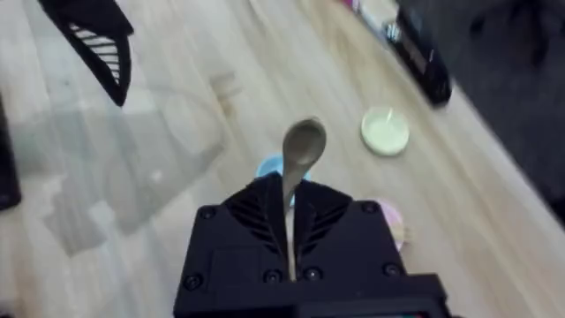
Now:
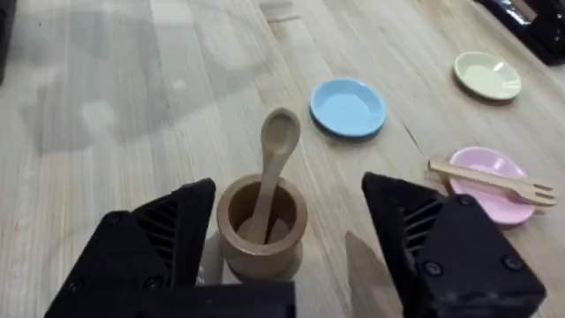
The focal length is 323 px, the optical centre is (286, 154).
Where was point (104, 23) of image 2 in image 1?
[84, 123]
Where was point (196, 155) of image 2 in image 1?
[180, 236]
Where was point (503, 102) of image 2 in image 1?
[396, 152]
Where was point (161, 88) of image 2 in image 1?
[144, 182]
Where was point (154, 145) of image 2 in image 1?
[150, 233]
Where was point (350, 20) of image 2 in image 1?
[283, 86]
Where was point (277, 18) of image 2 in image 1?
[225, 93]
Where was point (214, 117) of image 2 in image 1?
[188, 202]
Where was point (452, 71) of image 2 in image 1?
[360, 129]
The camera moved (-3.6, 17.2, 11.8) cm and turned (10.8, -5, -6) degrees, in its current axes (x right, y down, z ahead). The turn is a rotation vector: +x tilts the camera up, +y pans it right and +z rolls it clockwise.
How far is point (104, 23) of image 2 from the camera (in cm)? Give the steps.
In image 1: (84, 123)
Lens distortion: small
Corrected for the turn = (84, 123) rotated by (-10.8, 5, 6) degrees = (123, 166)
Parallax in y = 166 - 23 = 143 px
Pixels from centre = 166 - 154 = 12 px
Depth = (focal length * move down - pixels from centre * move ahead) / parallax = (323 * 17.2 - 12 * 11.8) / 143 = (5555.6 - 141.6) / 143 = 5414 / 143 = 37.9 cm
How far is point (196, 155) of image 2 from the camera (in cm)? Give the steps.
In image 1: (180, 236)
Lens distortion: small
Corrected for the turn = (180, 236) rotated by (-10.8, 5, 6) degrees = (193, 291)
Parallax in y = 291 - 155 = 136 px
Pixels from centre = 291 - 154 = 137 px
Depth = (focal length * move down - pixels from centre * move ahead) / parallax = (323 * 17.2 - 137 * 11.8) / 136 = (5555.6 - 1616.6) / 136 = 3939 / 136 = 29.0 cm
